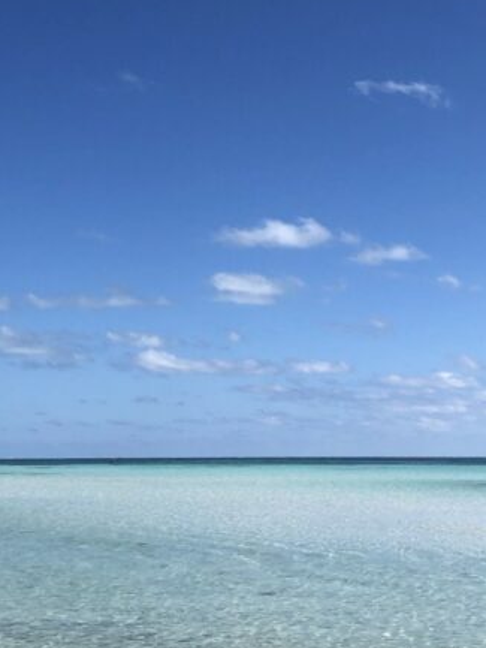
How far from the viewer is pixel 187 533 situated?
115 ft

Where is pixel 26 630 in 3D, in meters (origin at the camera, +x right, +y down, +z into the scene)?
(-3.46, 4.96, 16.06)

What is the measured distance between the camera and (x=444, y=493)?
74.4 metres

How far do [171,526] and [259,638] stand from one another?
23813mm

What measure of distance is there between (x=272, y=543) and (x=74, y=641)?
16.2 m

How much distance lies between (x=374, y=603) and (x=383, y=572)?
4932 millimetres

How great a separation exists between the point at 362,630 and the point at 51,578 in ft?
30.4

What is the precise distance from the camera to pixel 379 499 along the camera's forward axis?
6212 cm

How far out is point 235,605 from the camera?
18.4m

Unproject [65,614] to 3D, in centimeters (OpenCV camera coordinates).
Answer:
(-313, 517, 1768)

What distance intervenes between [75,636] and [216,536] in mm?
18283

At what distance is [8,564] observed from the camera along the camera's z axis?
25.6 metres

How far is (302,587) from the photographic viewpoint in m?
20.9

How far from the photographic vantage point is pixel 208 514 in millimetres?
46191

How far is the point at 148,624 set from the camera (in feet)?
54.2

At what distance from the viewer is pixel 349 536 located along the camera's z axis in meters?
33.7

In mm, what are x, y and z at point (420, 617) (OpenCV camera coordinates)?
(3079, 5115, 17071)
